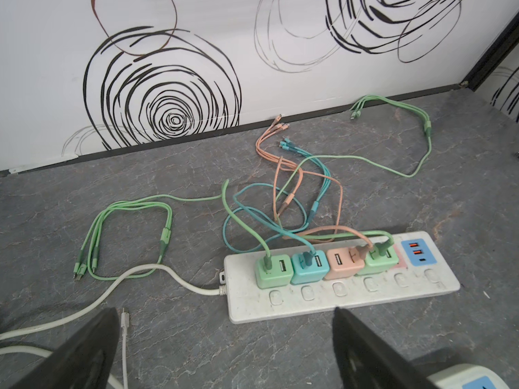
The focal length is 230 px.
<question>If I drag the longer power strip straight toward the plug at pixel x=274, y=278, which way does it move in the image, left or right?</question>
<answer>Left.</answer>
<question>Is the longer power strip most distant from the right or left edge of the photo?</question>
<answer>Left.</answer>
